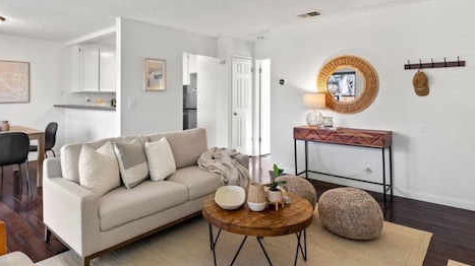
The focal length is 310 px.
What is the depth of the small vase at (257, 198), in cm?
214.8
